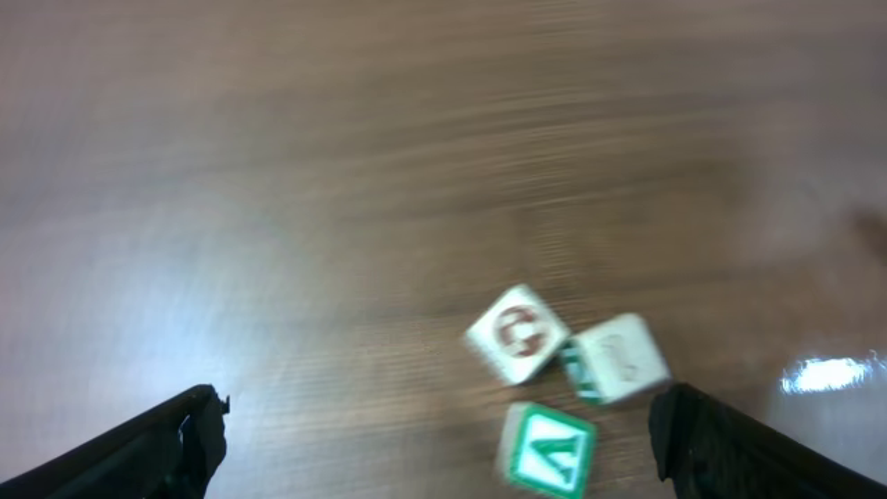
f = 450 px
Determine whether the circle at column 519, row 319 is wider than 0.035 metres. No
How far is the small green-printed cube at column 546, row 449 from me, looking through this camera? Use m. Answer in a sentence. From the lens, the small green-printed cube at column 546, row 449 is about 0.176 metres away.
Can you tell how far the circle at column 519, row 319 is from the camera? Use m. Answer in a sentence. Relative to the camera, the circle at column 519, row 319 sits at a depth of 0.191 metres.
